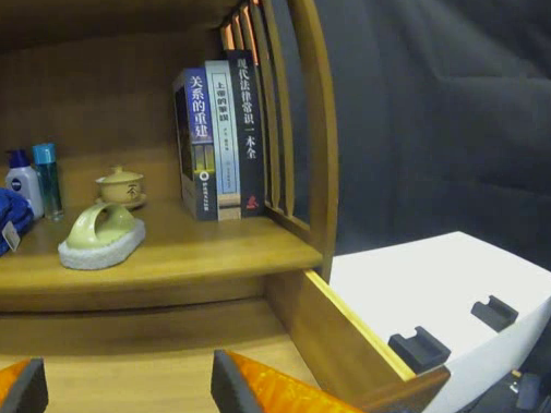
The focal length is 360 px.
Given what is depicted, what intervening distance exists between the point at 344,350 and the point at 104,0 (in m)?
0.569

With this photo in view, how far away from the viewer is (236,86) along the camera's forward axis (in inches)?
19.17

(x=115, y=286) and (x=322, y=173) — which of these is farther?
(x=322, y=173)

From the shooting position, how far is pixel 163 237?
0.443m

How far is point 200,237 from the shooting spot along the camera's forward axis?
44.2cm

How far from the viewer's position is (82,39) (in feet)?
1.783

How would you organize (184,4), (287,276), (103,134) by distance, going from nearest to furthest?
(287,276)
(184,4)
(103,134)

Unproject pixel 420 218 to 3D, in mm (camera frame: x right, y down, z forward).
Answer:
(559, 42, 1262)

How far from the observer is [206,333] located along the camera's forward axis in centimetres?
41.9

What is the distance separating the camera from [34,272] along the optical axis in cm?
30.3

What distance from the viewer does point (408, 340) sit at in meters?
0.394

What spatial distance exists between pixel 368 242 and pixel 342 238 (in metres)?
0.117

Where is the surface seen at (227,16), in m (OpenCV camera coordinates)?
(-0.049, -0.387, 0.559)

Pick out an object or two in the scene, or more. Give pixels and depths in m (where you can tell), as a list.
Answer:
- pulled-out drawer (118, 372): 0.326 m
- black-draped booth wall (456, 87)

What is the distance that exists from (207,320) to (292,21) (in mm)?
432

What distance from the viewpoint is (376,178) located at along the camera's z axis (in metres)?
1.179

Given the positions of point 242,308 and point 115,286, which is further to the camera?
point 242,308

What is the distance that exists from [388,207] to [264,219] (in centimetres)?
82.0
